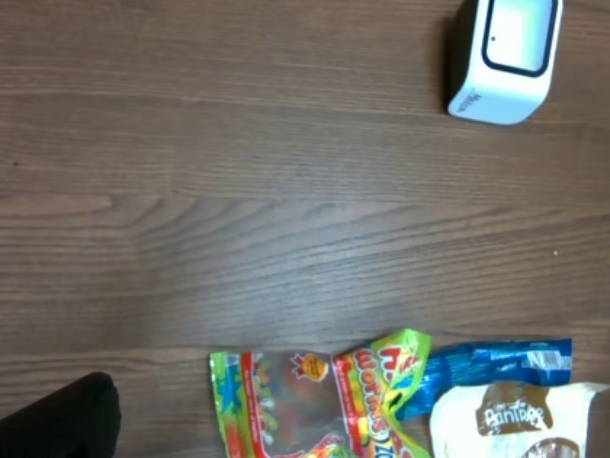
### How far from the camera would you say the surface at (119, 320) is? Round it.
15 inches

### How far from the camera would you say the surface at (353, 259) is? Round it.
17 inches

### How far from the camera would you say the surface at (368, 242) is? Round it.
17 inches

### How far from the camera would you say the surface at (51, 149) is? Round it.
16 inches

